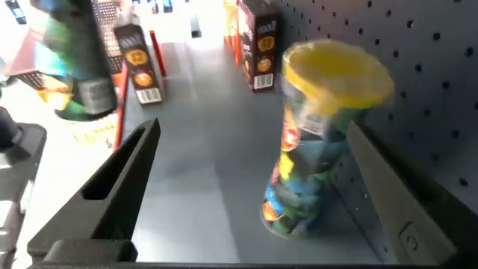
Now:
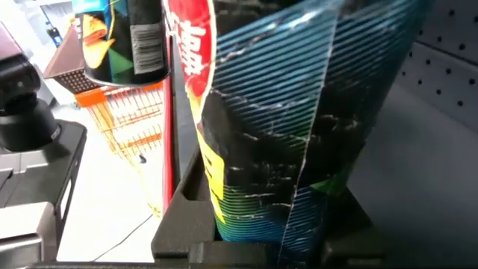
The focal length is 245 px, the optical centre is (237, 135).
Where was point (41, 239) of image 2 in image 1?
[7, 231]
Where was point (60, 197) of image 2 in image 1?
[19, 195]
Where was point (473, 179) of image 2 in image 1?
hidden
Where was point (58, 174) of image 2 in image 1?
[18, 175]
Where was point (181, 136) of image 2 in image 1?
hidden
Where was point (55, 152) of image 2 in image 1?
[16, 155]
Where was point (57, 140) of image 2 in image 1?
[18, 144]
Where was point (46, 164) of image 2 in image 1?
[9, 166]
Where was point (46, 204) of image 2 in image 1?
[10, 202]
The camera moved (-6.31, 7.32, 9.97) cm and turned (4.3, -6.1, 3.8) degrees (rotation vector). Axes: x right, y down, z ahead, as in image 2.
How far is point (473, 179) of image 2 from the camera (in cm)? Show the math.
Same point in image 1: hidden, so can't triangulate
Depth ≈ 20.9 cm
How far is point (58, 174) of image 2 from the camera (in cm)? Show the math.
Same point in image 1: (18, 175)
Lens distortion: small
Without the rotation = (18, 175) rotated by (-4.3, 6.1, -3.8) degrees = (61, 203)
Shift in y = 203 - 174 = 29 px
Pixels from centre = 203 - 135 = 68 px
Depth = (focal length × move down - pixels from centre × move ahead) / shift = (245 × 7.32 - 68 × 9.97) / 29 = (1793.4 - 677.96) / 29 = 1115.44 / 29 = 38.5 cm
